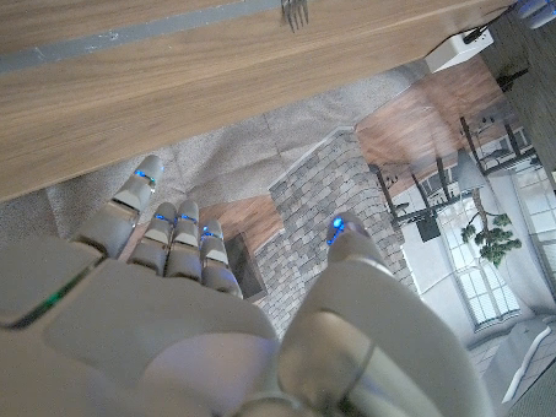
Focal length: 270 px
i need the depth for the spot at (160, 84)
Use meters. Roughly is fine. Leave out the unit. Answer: 0.32
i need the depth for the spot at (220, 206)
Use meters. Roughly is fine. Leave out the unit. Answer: 0.53
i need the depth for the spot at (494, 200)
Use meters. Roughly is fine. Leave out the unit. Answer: 0.88
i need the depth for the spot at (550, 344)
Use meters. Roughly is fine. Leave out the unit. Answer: 0.87
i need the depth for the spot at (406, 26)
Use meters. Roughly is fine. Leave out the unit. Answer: 0.55
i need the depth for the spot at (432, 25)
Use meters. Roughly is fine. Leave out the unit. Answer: 0.61
